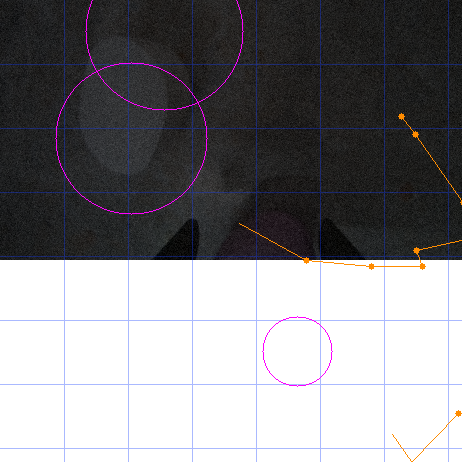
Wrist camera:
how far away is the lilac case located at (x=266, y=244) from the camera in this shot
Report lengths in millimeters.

81 millimeters

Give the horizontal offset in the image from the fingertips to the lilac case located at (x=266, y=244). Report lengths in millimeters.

Right 4 millimeters

